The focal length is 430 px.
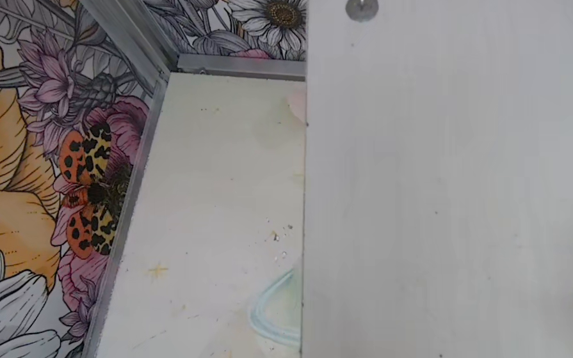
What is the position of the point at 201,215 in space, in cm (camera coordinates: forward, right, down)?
(54.8, -9.6, 4.3)

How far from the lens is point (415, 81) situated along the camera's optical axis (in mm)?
146

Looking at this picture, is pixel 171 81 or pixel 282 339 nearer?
pixel 282 339

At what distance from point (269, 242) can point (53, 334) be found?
0.822 feet

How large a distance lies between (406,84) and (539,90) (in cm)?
4.4

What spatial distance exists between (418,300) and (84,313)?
1.776 feet

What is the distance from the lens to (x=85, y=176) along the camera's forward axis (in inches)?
22.45

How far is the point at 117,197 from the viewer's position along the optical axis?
0.621m

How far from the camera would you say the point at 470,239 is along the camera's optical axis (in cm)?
12.0

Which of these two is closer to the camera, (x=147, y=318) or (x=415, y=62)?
(x=415, y=62)

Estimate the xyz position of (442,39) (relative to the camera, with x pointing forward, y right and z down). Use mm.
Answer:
(150, 55, -46)

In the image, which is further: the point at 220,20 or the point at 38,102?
the point at 220,20

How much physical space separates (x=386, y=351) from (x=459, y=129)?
0.070 m

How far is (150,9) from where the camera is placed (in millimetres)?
617

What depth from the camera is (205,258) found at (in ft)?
1.722

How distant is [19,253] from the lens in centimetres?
48.8

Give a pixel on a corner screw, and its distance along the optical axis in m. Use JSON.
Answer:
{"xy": [362, 8], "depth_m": 0.164}

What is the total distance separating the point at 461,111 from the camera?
138mm
